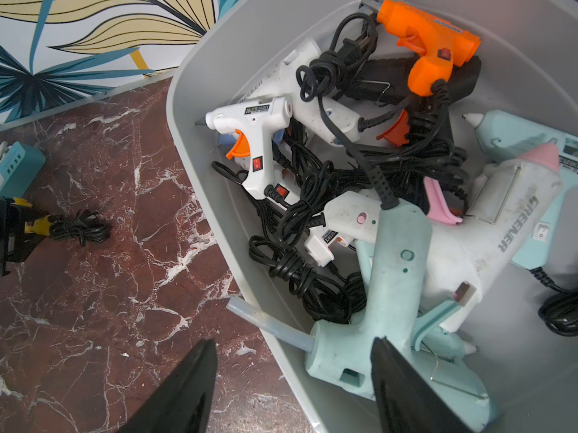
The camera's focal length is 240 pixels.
(1) how far away is the light grey storage box at (551, 56) from the camera in this shot
A rough figure will do. Tell me briefly.
Solution: The light grey storage box at (551, 56) lies at roughly 20 cm from the camera.
(2) how far away is the surface at (131, 306) from the camera in this shot
A rough figure will do. Tell me briefly.
Solution: The surface at (131, 306) lies at roughly 35 cm from the camera.
(3) how far away is the surface at (235, 18) from the camera in this shot
A rough figure will do. Tell me briefly.
Solution: The surface at (235, 18) lies at roughly 28 cm from the camera.
(4) how far away is the surface at (577, 316) from the camera in this shot
A rough figure will do. Tell me briefly.
Solution: The surface at (577, 316) lies at roughly 19 cm from the camera.
(5) how far away is the surface at (39, 86) from the camera in this shot
A rough figure will do. Tell me briefly.
Solution: The surface at (39, 86) lies at roughly 47 cm from the camera.
(6) how far away is the surface at (153, 274) from the camera in this shot
A rough figure will do. Tell me briefly.
Solution: The surface at (153, 274) lies at roughly 35 cm from the camera.
